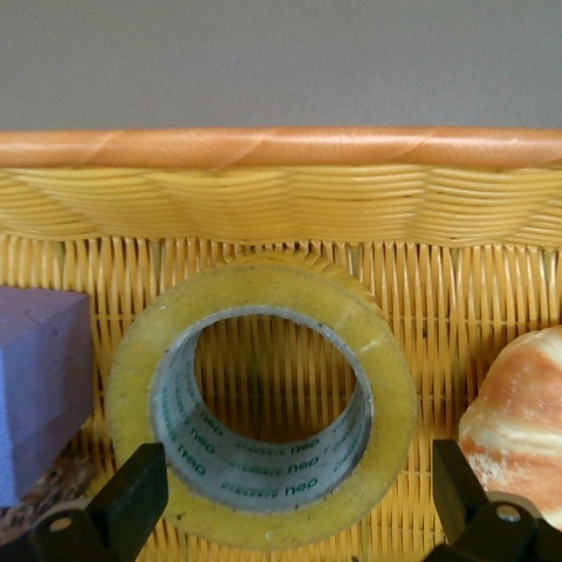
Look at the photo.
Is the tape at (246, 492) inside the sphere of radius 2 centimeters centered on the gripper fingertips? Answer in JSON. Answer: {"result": false}
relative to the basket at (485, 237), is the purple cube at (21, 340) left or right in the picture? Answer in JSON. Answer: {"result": "left"}
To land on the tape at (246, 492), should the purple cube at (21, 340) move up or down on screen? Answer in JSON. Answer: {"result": "down"}
